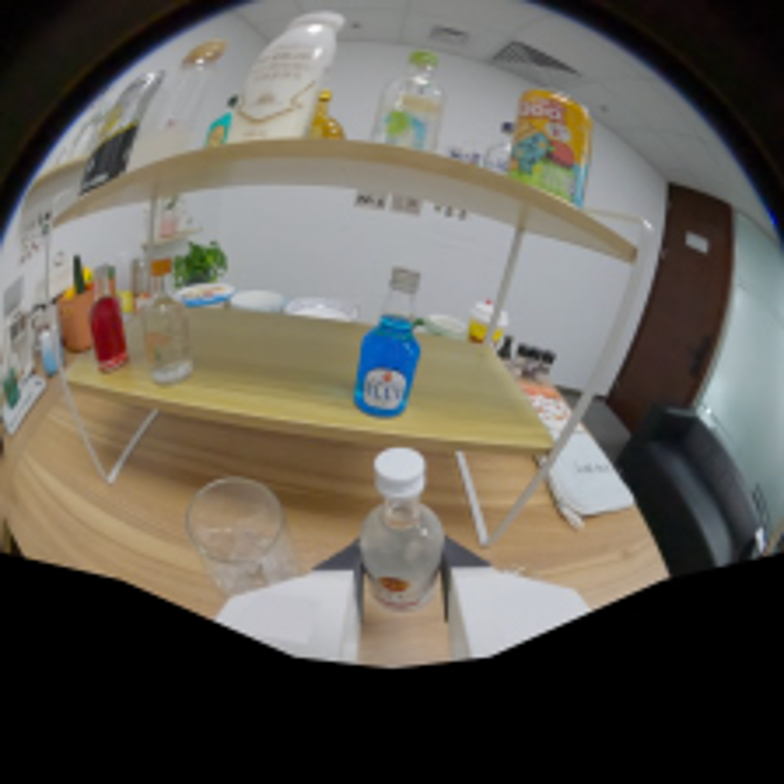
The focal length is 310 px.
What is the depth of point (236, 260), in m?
1.730
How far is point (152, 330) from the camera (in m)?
0.165
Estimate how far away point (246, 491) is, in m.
0.173
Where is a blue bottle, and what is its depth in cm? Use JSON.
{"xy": [390, 351], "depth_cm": 18.8}
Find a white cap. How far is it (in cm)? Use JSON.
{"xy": [397, 477], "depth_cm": 9.4}
